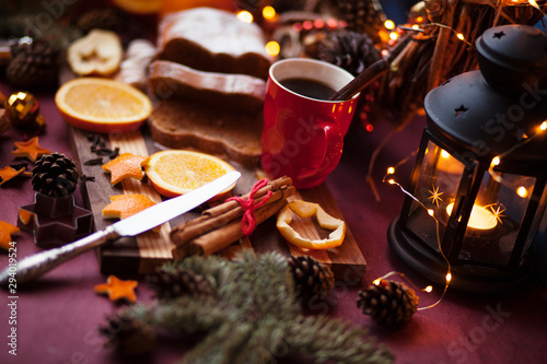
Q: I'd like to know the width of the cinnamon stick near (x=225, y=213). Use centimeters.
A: 1.3
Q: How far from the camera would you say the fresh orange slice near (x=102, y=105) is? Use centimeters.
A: 62.8
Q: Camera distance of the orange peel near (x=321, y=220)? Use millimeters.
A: 568
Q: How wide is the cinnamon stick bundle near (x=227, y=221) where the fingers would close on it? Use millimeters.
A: 25
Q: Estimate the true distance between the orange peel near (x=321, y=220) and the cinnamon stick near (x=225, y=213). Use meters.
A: 0.076
